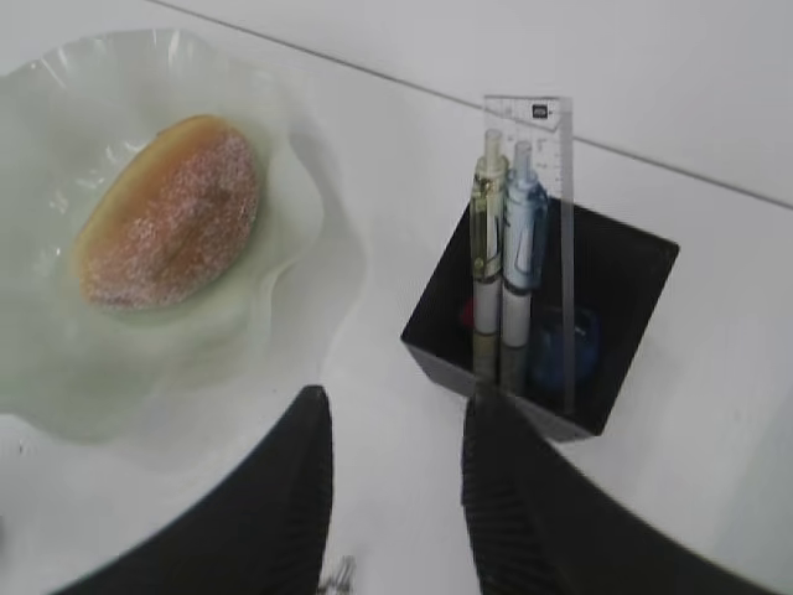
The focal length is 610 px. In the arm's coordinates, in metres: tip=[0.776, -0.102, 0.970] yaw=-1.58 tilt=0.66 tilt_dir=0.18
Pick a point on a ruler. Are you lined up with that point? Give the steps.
Ruler: pixel (553, 234)
Spot straight below the gripper: (440, 407)
Offset right in the picture ≈ 0.048 m
Offset up in the picture ≈ 0.061 m
Picture right, in the arm's axes = (cos(yaw), sin(yaw)) = (cos(-1.58), sin(-1.58)) = (-0.009, -1.000)
Picture up, in the arm's axes = (-sin(yaw), cos(yaw)) = (1.000, -0.009)
Move = offset right × picture right + offset up × picture up = 0.048 × (-0.009, -1.000) + 0.061 × (1.000, -0.009) = (0.061, -0.049) m
New position = tip + move = (0.776, -0.102) + (0.061, -0.049) = (0.837, -0.151) m
Length of the move = √(0.061² + (-0.049)²) = 0.078 m
Lined up (within 0.02 m)? 0.078 ≥ 0.02, so no
